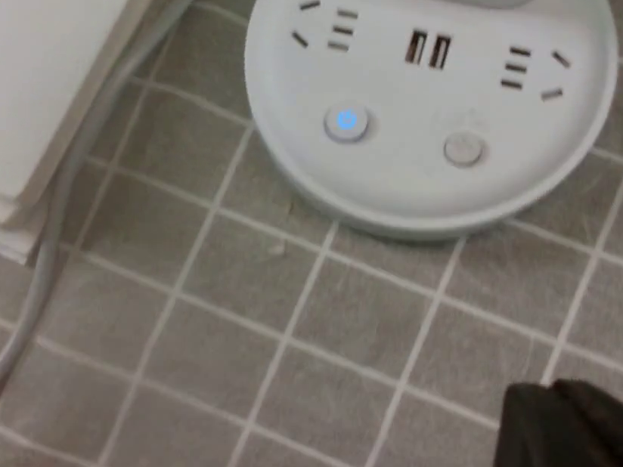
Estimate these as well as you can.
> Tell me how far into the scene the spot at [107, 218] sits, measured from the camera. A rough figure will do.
11 in.
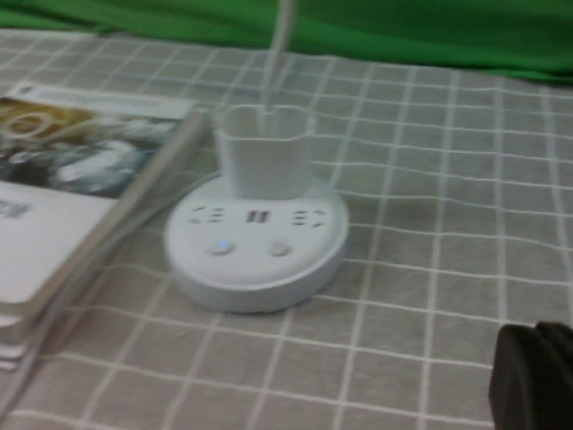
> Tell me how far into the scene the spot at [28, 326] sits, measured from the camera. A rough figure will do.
14 in.
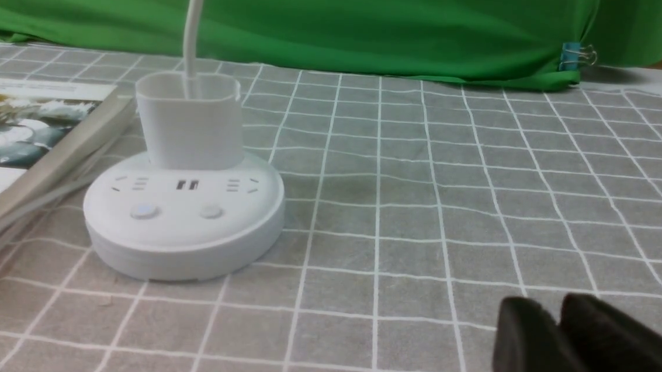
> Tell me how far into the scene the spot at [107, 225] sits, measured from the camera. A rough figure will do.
14 in.
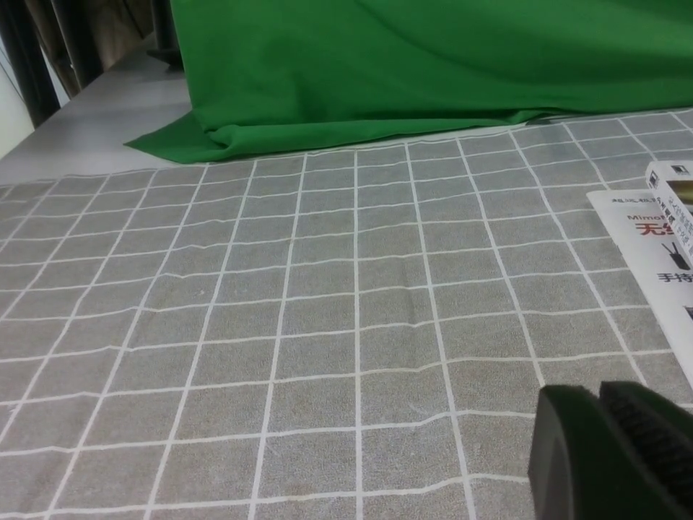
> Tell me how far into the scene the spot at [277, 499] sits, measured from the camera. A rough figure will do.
12 in.
